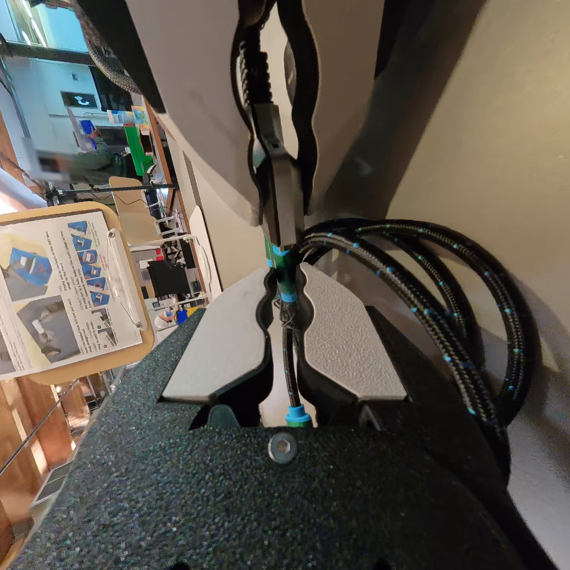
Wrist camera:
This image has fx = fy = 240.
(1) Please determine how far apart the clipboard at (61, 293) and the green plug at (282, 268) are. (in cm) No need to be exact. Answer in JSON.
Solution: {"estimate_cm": 55}
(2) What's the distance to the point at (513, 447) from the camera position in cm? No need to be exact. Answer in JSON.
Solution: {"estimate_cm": 10}
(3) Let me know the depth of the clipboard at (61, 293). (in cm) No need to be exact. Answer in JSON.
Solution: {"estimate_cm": 47}
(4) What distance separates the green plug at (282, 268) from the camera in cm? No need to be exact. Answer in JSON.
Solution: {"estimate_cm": 13}
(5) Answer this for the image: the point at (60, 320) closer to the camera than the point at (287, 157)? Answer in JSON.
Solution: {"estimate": false}
